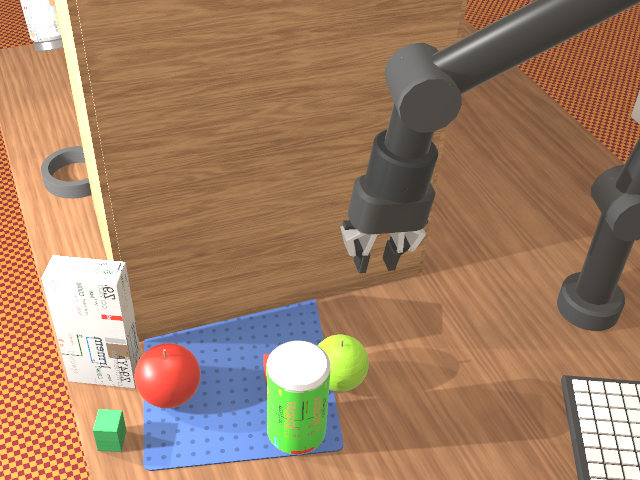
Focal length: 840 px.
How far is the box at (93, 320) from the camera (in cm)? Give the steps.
Actual span ≈ 8.6 cm
Edge pixels: (54, 327), (133, 314)
Apparent span = √((133 − 54)² + (327 − 314)²) = 80 px
Depth = focal length × actual span / apparent span = 840 × 8.6 / 80 = 90.3 cm
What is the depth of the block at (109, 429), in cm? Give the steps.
Actual span ≈ 4.5 cm
Edge pixels: (108, 450), (111, 410)
Apparent span = √((111 − 108)² + (450 − 410)²) = 40 px
Depth = focal length × actual span / apparent span = 840 × 4.5 / 40 = 94.5 cm
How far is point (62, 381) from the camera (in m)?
2.002
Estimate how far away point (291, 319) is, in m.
1.073
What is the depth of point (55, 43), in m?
1.290
